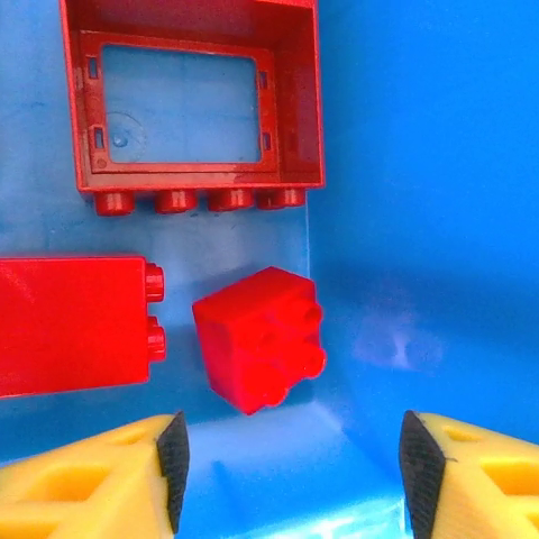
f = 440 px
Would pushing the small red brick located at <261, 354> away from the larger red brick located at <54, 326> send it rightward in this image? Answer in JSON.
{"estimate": "yes"}
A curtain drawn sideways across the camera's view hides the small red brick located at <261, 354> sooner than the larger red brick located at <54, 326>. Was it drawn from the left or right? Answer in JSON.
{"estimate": "right"}
